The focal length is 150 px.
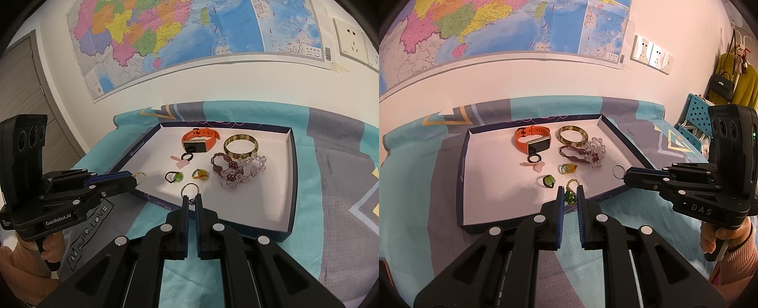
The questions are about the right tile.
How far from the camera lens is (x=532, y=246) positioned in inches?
2.26

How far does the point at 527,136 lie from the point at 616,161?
0.180m

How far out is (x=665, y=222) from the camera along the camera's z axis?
0.179 metres

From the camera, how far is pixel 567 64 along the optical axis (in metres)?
0.309

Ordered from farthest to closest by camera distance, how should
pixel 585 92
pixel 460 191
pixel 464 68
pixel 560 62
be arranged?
pixel 585 92, pixel 560 62, pixel 464 68, pixel 460 191

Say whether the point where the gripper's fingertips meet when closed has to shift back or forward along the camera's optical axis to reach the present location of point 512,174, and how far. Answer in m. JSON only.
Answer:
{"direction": "forward", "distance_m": 0.077}

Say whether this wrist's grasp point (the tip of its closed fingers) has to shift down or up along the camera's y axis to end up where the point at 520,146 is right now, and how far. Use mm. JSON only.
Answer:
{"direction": "up", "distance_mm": 47}

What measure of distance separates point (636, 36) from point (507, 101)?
413mm

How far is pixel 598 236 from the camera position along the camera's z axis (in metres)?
0.068

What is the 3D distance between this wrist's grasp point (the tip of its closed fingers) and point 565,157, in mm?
124

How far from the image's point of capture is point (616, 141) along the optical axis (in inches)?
11.90

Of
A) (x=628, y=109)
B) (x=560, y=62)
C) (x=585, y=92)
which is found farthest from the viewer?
(x=628, y=109)

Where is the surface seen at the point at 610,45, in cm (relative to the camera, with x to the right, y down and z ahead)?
(11.1, -29.2, 30.4)

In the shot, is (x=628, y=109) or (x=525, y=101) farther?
(x=628, y=109)

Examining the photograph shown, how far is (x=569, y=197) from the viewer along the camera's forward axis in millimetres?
126

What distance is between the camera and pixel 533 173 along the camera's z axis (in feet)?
0.707

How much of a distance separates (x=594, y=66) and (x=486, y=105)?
291mm

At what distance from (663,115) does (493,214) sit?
27.65 inches

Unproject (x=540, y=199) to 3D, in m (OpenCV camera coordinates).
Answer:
(-0.039, 0.062, 0.187)

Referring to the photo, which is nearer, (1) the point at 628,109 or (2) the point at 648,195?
(2) the point at 648,195

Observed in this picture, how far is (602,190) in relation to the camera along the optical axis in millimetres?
214

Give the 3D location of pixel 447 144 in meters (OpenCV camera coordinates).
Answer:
(-0.251, -0.018, 0.220)

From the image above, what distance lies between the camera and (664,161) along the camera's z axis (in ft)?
0.968

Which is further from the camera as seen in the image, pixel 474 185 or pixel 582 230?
pixel 474 185

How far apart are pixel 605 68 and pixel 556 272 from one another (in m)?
0.451

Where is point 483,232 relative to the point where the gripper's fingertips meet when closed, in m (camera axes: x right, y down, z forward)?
(-0.104, 0.061, 0.003)

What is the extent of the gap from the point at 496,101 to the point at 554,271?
1.110 feet
